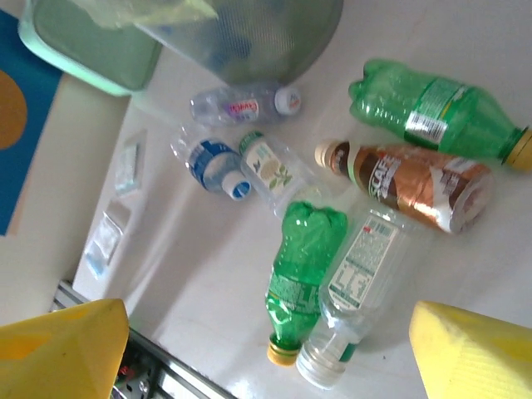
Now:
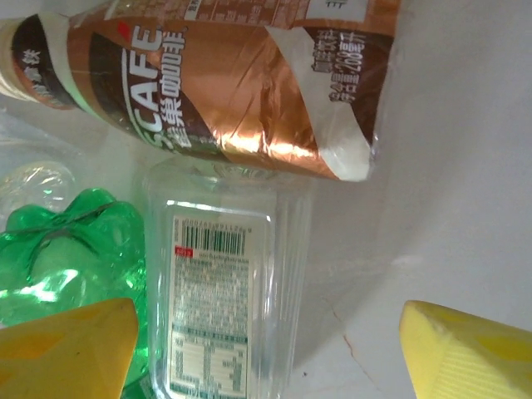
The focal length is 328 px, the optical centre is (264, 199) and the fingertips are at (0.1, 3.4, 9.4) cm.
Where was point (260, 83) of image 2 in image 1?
[420, 182]
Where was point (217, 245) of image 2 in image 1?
[380, 230]
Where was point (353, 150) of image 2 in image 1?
[445, 212]
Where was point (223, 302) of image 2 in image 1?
[372, 254]
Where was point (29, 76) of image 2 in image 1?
[335, 160]
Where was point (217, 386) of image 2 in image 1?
[350, 292]
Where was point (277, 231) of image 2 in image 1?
[407, 235]
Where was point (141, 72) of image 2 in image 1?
[382, 167]
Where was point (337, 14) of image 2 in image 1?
[454, 169]
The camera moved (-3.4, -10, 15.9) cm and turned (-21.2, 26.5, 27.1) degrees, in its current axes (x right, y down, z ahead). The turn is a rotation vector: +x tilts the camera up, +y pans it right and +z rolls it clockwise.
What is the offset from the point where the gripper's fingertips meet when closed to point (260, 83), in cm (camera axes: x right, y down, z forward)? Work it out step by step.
Same point in image 1: (420, 182)
Lens distortion: small
Without the rotation = (420, 182) rotated by (21.2, -26.5, -27.1) degrees = (215, 24)
Parallax in y = 24 - 83 = -59 px
Pixels from centre = 24 - 199 = -175 px
Depth = (focal length * move down - pixels from centre * move ahead) / parallax = (328 * (-10) - (-175) * 15.9) / (-59) = (-3280 - (-2782.5)) / (-59) = -497.5 / (-59) = 8.4 cm
Right of the camera = (x - centre x) * depth / focal length = (260 - 264) * 8.4 / 328 = -0.1 cm
Down from the camera = (y - centre y) * depth / focal length = (83 - 199) * 8.4 / 328 = -3.0 cm
From the fingertips = (right, down, depth) - fingertips = (-0.1, -3.0, 8.4) - (0.1, 3.4, 9.4) = (-0.2, -6.4, -1.0) cm
Between the fingers? no
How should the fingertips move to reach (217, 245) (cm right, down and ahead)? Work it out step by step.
Same point in image 1: (380, 230)
Lens distortion: small
Without the rotation = (380, 230) rotated by (21.2, -26.5, -27.1) degrees = (201, 89)
Parallax in y = 89 - 245 = -156 px
Pixels from centre = 89 - 199 = -110 px
Depth = (focal length * move down - pixels from centre * move ahead) / parallax = (328 * (-10) - (-110) * 15.9) / (-156) = (-3280 - (-1749)) / (-156) = -1531 / (-156) = 9.8 cm
Right of the camera = (x - centre x) * depth / focal length = (217 - 264) * 9.8 / 328 = -1.4 cm
Down from the camera = (y - centre y) * depth / focal length = (245 - 199) * 9.8 / 328 = 1.4 cm
From the fingertips = (right, down, depth) - fingertips = (-1.4, 1.4, 9.8) - (0.1, 3.4, 9.4) = (-1.5, -2.0, 0.4) cm
Between the fingers? maybe
